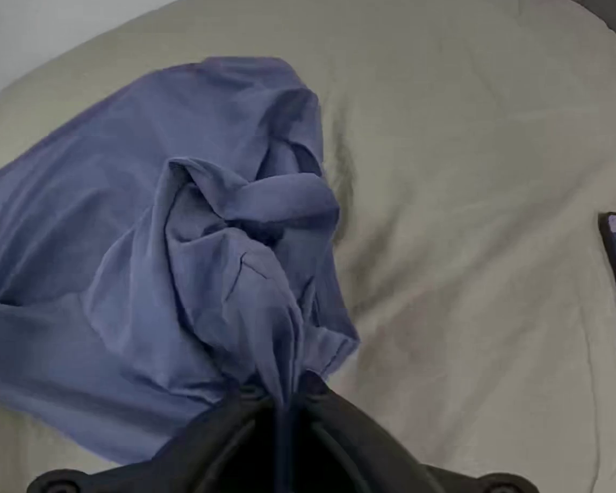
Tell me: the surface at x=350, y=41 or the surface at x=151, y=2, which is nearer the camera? surface at x=350, y=41
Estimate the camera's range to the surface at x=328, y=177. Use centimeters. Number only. 24.4
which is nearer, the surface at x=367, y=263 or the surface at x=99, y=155 surface at x=367, y=263
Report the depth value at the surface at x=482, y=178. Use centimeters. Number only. 22.5
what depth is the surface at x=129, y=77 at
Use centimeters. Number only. 39.5
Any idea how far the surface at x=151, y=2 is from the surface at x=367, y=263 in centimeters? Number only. 108.1
